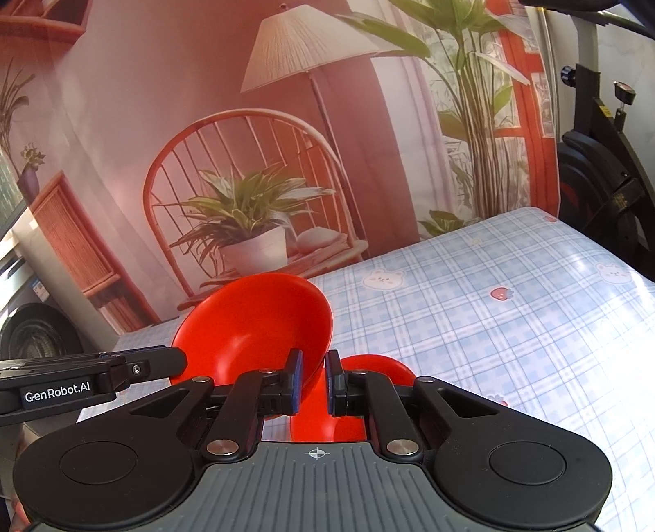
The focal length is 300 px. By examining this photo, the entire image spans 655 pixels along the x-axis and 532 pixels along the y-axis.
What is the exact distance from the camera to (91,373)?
0.157 metres

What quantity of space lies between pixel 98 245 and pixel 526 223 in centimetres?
88.8

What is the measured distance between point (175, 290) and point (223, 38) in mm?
561

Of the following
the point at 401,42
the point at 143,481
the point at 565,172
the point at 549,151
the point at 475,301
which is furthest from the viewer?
the point at 565,172

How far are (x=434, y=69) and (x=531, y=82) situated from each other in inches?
9.18

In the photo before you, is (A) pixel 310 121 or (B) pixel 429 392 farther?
(A) pixel 310 121

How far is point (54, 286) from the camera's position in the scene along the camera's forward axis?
1120 millimetres

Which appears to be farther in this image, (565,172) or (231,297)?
(565,172)

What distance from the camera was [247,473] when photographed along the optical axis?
0.160 ft

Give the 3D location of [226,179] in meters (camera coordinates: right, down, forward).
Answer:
(-0.163, -0.201, 0.537)

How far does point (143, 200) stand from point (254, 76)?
0.332 metres

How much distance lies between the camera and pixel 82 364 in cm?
15.5

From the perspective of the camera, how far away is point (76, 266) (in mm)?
624

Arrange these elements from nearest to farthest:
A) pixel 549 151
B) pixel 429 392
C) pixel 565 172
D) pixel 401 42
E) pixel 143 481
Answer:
pixel 143 481 → pixel 429 392 → pixel 401 42 → pixel 549 151 → pixel 565 172

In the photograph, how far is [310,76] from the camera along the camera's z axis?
1.410 feet

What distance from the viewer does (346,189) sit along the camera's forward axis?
0.567 m

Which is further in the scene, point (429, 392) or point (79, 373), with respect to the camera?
point (79, 373)

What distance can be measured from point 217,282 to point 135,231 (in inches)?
8.87

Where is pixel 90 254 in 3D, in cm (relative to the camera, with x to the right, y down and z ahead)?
(-54.7, -7.8, 60.5)

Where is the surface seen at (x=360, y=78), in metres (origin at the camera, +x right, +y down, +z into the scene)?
(0.080, -0.356, 0.434)

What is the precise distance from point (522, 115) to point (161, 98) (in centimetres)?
70.7

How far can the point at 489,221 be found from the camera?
472 mm

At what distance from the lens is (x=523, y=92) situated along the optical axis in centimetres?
41.9
